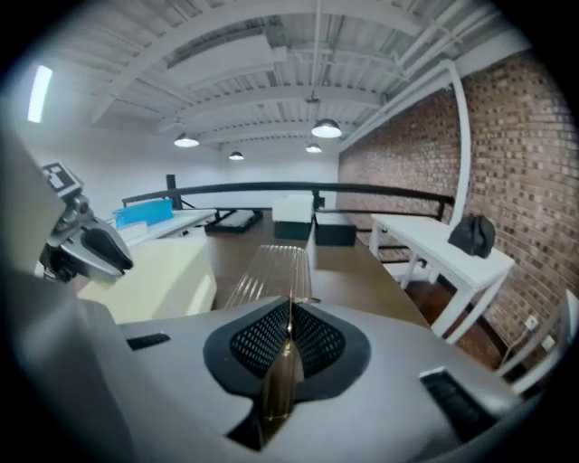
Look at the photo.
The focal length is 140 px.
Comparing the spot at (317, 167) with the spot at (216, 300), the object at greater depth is the spot at (317, 167).
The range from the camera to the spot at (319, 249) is 48.0 centimeters.
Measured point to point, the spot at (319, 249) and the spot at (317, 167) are 556.9 centimeters apart.
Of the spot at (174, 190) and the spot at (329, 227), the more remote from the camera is the spot at (174, 190).
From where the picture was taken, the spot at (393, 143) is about 199.8 centimeters away.
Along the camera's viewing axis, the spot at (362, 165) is 340.0 centimeters out.
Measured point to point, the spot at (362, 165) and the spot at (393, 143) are 140.9 centimeters apart.
